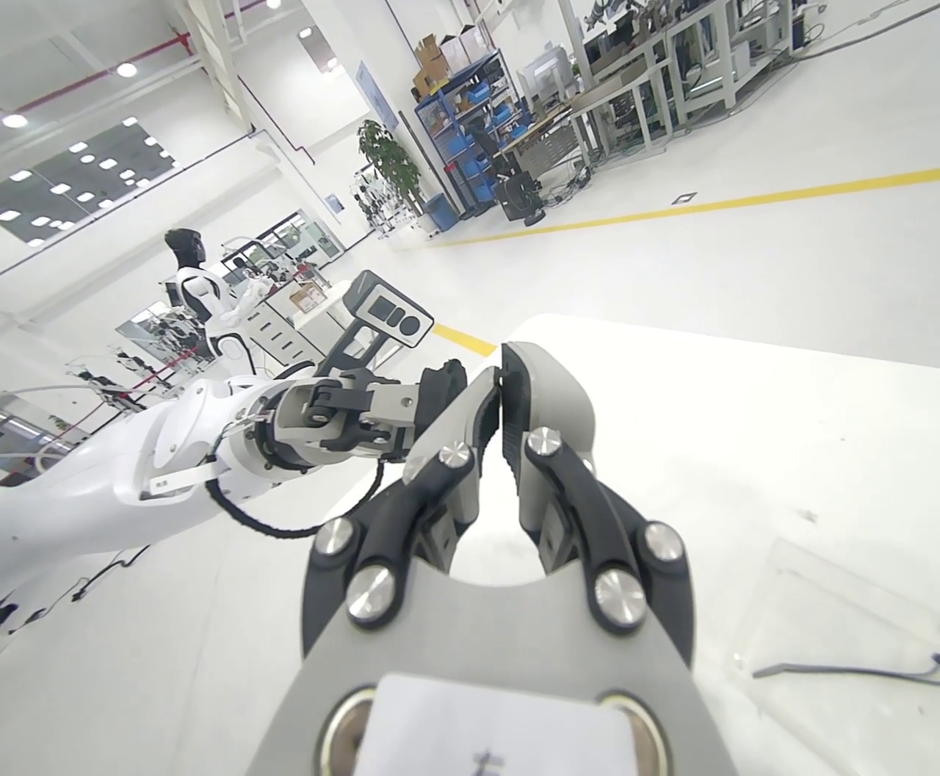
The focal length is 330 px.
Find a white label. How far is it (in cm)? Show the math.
Pixel: (500, 724)
Opposite edges: (366, 725), (631, 725)
Span in the image = 631 - 366 = 265 px
Actual span ≈ 3.6 cm
Distance from the camera = focal length * actual span / span in the image = 330 * 3.6 / 265 = 4.5 cm
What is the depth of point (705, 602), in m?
0.252
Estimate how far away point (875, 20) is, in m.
2.601
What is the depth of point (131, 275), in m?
4.611
